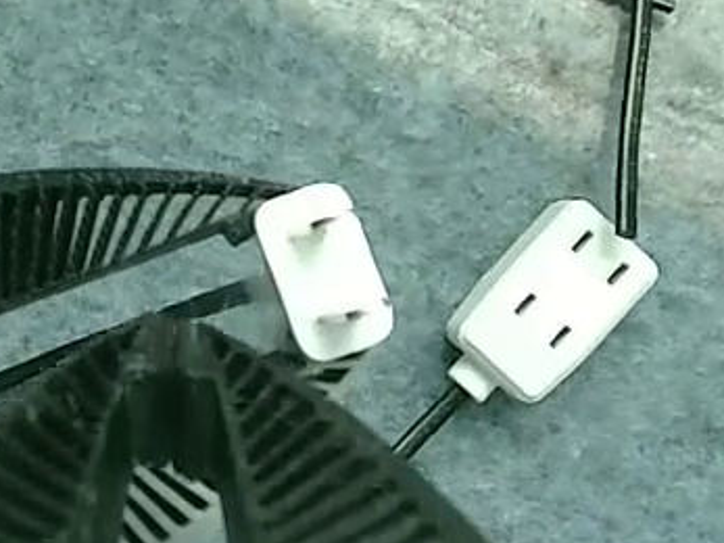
Prompt: Before I do anything, I need to know how wide the white two-prong plug at [324, 272] is.
Response: Probably around 1.6 centimeters.

Prompt: If I'm looking through this camera, how far away is the white two-prong plug at [324, 272]?
Response: It's roughly 14.0 centimeters from the lens.

Prompt: I need the length of the white two-prong plug at [324, 272].
Response: 2.6 centimeters or so.

